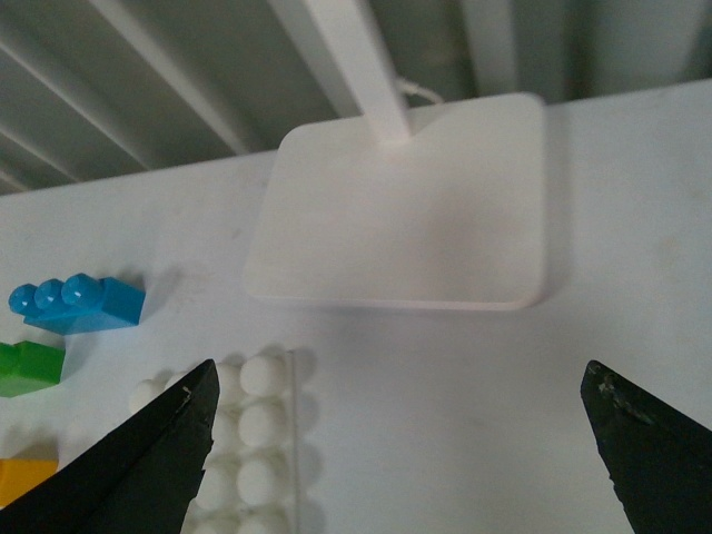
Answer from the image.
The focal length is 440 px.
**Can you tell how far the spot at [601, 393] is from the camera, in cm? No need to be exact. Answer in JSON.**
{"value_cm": 9}

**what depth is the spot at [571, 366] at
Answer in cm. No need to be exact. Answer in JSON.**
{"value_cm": 24}

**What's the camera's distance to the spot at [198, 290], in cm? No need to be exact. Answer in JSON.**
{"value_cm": 38}

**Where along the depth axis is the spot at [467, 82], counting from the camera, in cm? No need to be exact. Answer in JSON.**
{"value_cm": 39}

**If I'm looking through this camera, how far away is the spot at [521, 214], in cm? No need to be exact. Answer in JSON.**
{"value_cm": 27}

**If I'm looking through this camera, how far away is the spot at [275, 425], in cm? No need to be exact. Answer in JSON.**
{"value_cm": 27}

